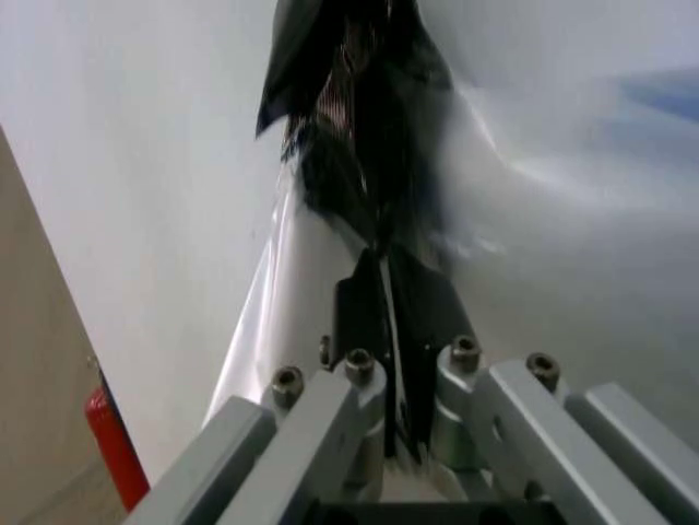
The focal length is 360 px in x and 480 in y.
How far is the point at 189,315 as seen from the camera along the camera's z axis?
0.363 meters

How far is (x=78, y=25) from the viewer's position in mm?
339

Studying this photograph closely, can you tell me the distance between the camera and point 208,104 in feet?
0.803

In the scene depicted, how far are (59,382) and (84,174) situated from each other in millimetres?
1717

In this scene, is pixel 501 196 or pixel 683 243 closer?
pixel 683 243

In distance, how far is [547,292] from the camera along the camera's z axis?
0.382ft

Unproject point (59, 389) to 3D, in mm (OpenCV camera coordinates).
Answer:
(-1383, 447, 1706)

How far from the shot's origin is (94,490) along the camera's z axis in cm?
152.4

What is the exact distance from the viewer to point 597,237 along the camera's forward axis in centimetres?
10.7

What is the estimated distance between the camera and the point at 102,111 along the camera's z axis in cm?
35.9

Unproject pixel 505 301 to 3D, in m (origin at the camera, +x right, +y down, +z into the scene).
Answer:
(0.058, 0.009, 0.128)

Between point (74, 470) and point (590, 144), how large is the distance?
89.59 inches

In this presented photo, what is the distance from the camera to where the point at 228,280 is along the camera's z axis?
0.962 feet

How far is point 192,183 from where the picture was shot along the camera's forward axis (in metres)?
0.285

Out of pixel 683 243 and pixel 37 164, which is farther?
pixel 37 164

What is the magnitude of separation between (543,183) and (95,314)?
0.716m

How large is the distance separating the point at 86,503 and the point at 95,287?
1.314 m

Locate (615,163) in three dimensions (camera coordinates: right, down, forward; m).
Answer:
(0.082, -0.023, 0.106)

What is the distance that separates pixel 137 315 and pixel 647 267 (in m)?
0.523

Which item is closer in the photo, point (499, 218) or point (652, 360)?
point (652, 360)

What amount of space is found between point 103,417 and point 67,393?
1278 millimetres

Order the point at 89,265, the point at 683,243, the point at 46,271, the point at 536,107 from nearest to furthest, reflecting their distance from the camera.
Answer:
the point at 683,243
the point at 536,107
the point at 89,265
the point at 46,271

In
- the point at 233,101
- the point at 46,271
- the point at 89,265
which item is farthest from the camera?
the point at 46,271
